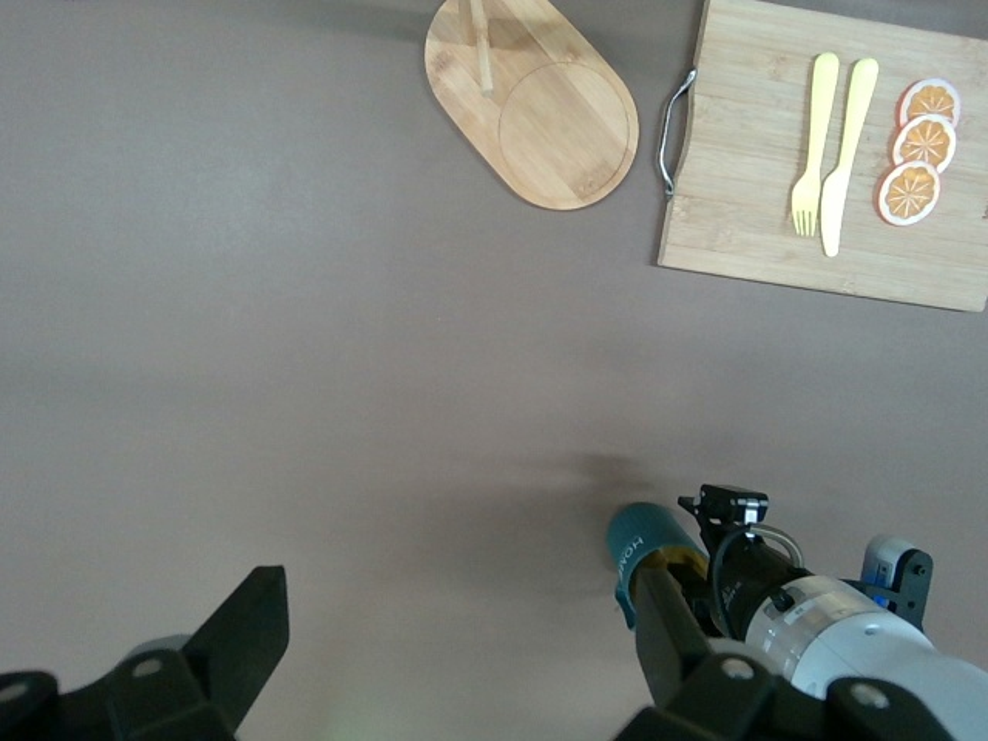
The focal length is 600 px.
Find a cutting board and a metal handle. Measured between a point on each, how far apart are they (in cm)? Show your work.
Cutting board: at (553, 130), depth ~ 54.3 cm
Metal handle: at (690, 76), depth ~ 53.7 cm
Gap in the image plane ~ 13.2 cm
Depth gap = 54.3 - 53.7 = 0.6 cm
Distance = sqrt(gap in the image plane**2 + depth gap**2) = sqrt(13.2**2 + 0.6**2) = 13.2 cm
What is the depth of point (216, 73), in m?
0.530
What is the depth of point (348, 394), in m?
0.587
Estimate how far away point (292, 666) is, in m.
0.637
